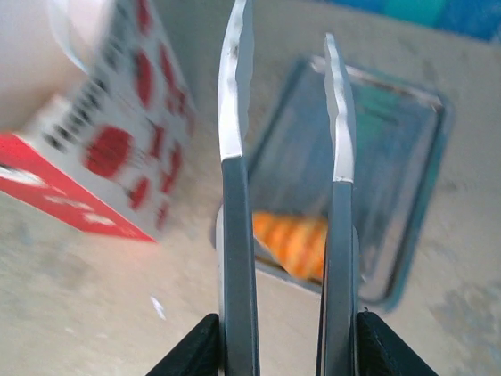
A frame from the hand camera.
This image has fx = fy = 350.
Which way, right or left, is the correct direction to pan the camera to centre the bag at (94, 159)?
left
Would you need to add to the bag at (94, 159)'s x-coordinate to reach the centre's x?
yes
